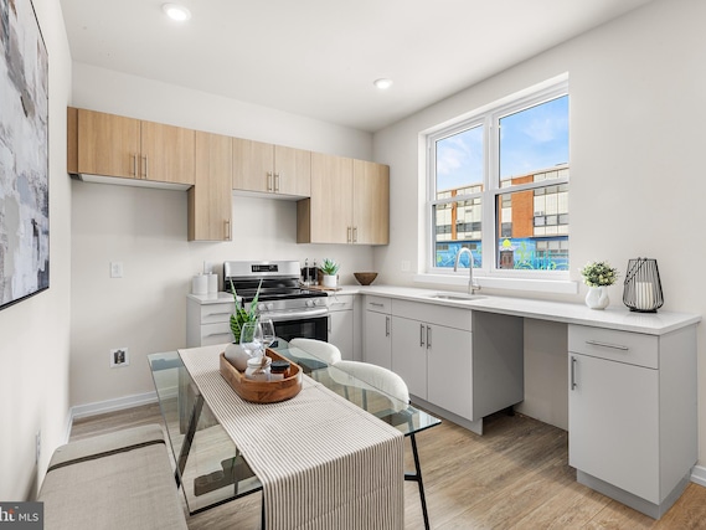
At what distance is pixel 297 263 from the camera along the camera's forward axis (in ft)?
12.7

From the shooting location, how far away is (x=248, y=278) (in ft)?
11.7

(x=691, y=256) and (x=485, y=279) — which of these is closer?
(x=691, y=256)

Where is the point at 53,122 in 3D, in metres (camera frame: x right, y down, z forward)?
(-1.55, -0.74, 1.97)

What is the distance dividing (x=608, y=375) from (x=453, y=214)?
2.09m

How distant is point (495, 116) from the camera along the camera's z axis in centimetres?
325

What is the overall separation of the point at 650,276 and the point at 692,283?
7.5 inches

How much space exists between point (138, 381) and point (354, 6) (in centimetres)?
323

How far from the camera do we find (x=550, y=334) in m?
2.79

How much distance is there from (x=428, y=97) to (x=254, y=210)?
1.97 m

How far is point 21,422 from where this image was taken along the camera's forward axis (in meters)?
1.29

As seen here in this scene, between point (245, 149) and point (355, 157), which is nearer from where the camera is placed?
point (245, 149)

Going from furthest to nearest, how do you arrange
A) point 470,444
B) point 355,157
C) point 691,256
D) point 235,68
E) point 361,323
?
point 355,157
point 361,323
point 235,68
point 470,444
point 691,256

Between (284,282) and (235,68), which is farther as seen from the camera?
(284,282)

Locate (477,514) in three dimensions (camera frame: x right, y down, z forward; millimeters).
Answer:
(605, 1217, 1840)

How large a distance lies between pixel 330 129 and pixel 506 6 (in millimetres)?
2304

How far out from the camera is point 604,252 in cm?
247

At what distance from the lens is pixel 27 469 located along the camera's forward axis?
135 cm

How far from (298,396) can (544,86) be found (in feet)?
9.48

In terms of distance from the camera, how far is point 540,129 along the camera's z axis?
2.95 metres

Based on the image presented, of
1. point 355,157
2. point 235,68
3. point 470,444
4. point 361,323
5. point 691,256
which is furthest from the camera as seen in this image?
point 355,157

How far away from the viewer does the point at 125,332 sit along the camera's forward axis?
3.12 metres

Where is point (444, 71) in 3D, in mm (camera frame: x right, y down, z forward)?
(739, -1559, 3037)
